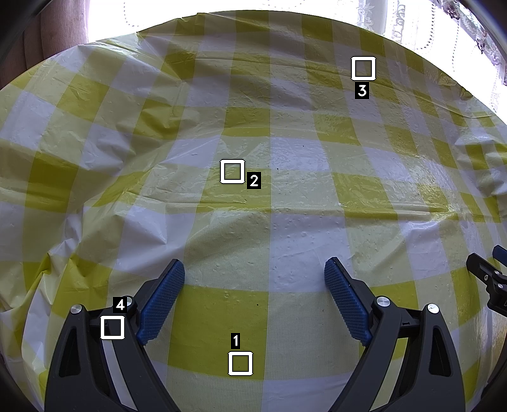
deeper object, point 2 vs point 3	point 3
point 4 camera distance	1.9 inches
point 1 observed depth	3.3 inches
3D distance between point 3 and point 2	12.0 inches
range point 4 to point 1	2.8 inches
